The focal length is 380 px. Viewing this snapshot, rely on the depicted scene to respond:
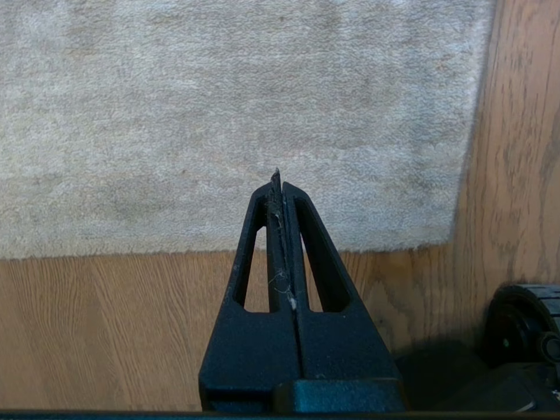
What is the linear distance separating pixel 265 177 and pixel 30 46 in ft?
1.01

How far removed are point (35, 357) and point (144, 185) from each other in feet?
1.21

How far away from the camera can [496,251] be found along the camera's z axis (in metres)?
0.53

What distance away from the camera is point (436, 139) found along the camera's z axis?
45.7cm

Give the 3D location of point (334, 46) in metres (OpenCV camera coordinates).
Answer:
(0.058, -0.178, 0.422)

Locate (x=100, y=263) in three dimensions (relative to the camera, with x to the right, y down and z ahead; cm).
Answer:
(-25.4, 7.5, 51.4)

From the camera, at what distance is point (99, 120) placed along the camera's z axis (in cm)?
43.8

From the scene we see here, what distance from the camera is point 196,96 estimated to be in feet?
1.42

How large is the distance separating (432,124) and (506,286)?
262 mm

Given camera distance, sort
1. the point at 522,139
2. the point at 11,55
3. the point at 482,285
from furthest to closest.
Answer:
the point at 482,285, the point at 522,139, the point at 11,55

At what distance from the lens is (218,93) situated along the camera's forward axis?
434 mm

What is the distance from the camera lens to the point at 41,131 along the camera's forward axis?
441mm

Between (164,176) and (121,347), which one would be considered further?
(121,347)

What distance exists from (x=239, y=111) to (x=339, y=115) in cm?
11.6

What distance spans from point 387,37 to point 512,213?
10.89 inches

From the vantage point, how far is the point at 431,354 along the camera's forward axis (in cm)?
54.3

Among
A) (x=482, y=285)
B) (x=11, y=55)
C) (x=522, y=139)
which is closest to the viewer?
(x=11, y=55)

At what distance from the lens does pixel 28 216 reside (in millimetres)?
480

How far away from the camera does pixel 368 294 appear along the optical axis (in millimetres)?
544

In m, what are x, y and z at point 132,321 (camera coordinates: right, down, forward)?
(-0.223, 0.168, 0.550)

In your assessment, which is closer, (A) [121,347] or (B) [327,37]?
(B) [327,37]

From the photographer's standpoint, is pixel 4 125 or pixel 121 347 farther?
pixel 121 347

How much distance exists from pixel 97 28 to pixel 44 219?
25.5 cm
